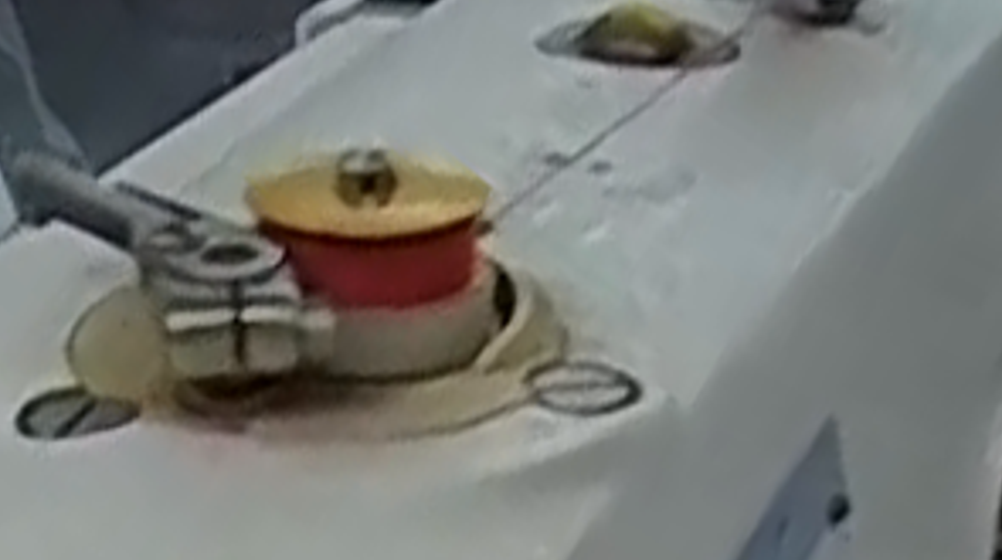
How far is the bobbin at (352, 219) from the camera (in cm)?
23.2
